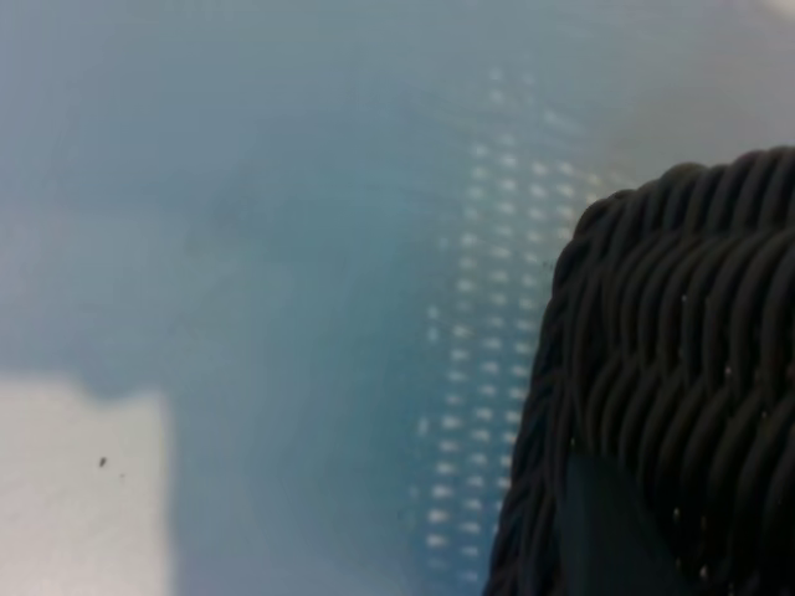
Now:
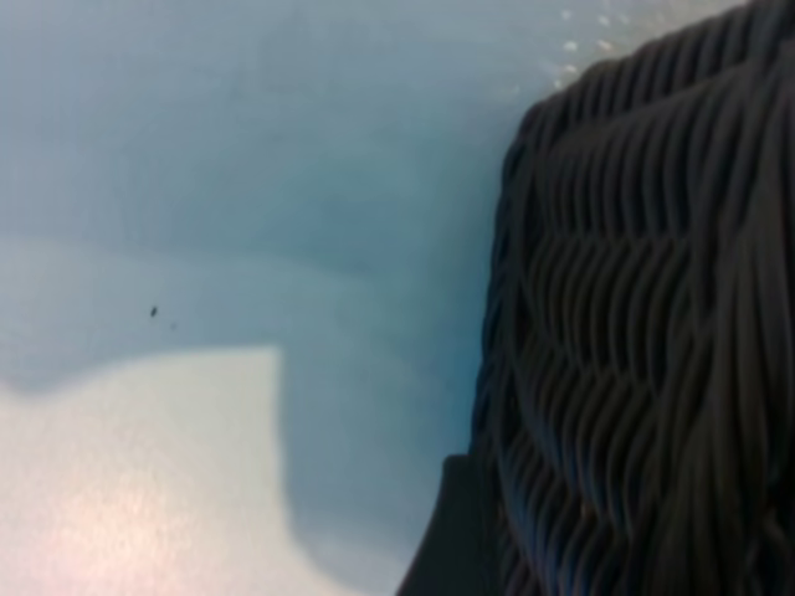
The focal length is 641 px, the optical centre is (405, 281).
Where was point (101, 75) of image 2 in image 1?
[85, 208]
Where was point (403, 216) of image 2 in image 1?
[354, 315]
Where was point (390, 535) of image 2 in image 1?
out of view
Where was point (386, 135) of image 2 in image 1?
[337, 245]
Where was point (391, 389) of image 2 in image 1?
[349, 475]
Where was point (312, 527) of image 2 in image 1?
out of view
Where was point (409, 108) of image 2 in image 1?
[356, 221]
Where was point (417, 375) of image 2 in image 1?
[373, 460]
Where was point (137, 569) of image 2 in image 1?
out of view
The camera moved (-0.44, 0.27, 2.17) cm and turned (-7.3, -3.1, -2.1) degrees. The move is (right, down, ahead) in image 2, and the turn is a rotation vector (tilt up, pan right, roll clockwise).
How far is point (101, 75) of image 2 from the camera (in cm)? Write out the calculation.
Match in image 1: (85, 208)
Lens distortion: small
With the camera's turn undone = (85, 208) rotated by (7.3, 3.1, 2.1) degrees = (125, 115)
Disparity in y = 115 - 75 = 40 px
Pixels from centre = 115 - 281 = -166 px
Depth = (focal length * move down - pixels from centre * move ahead) / disparity = (641 * 0.27 - (-166) * 2.17) / 40 = (173.07 - (-360.22)) / 40 = 533.29 / 40 = 13.3 cm
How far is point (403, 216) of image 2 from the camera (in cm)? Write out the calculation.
Match in image 1: (354, 315)
Lens distortion: small
With the camera's turn undone = (354, 315) rotated by (7.3, 3.1, 2.1) degrees = (389, 232)
Disparity in y = 232 - 216 = 16 px
Pixels from centre = 232 - 281 = -49 px
Depth = (focal length * move down - pixels from centre * move ahead) / disparity = (641 * 0.27 - (-49) * 2.17) / 16 = (173.07 - (-106.33)) / 16 = 279.4 / 16 = 17.5 cm
